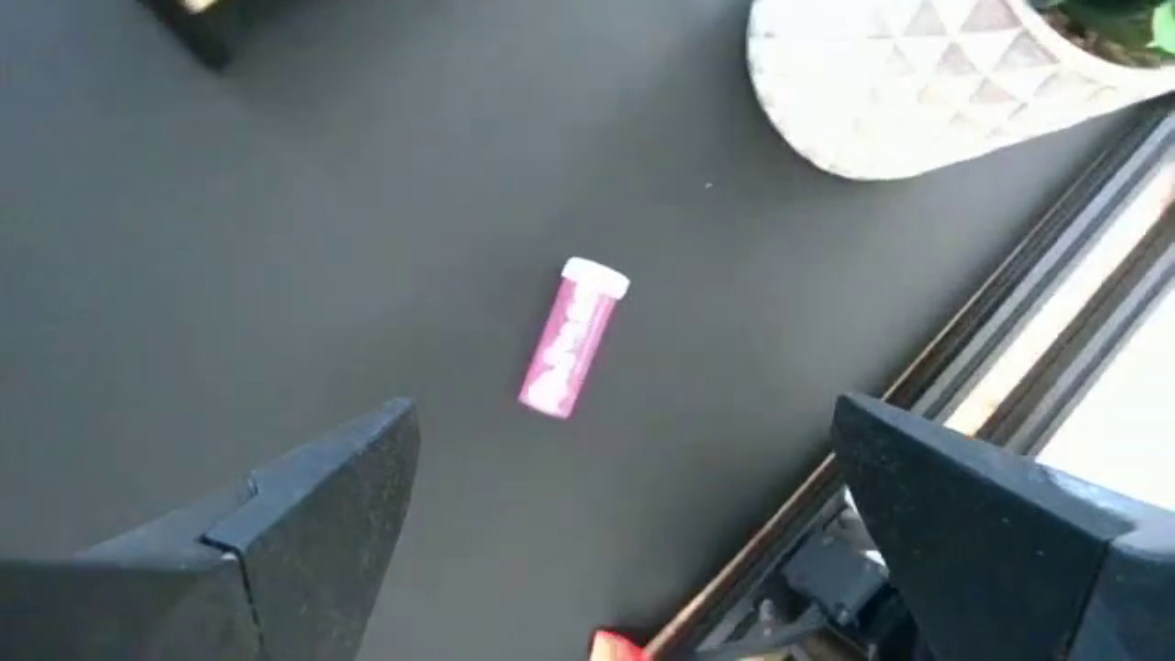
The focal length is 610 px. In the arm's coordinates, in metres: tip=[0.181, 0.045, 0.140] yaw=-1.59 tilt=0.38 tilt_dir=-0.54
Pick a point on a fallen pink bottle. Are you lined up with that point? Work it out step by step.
Fallen pink bottle: at (571, 338)
Where the gripper would land: (544, 365)
Offset right in the picture ≈ 0.011 m
Offset up in the picture ≈ 0.010 m
Picture right, in the arm's axes = (cos(yaw), sin(yaw)) = (cos(-1.59), sin(-1.59)) = (-0.019, -1.000)
Picture up, in the arm's axes = (-sin(yaw), cos(yaw)) = (1.000, -0.019)
Move = offset right × picture right + offset up × picture up = 0.011 × (-0.019, -1.000) + 0.010 × (1.000, -0.019) = (0.010, -0.011) m
New position = tip + move = (0.181, 0.045) + (0.010, -0.011) = (0.191, 0.034) m
Length of the move = √(0.010² + (-0.011)²) = 0.015 m
Lined up (within 0.02 m)? 0.015 < 0.02, so yes
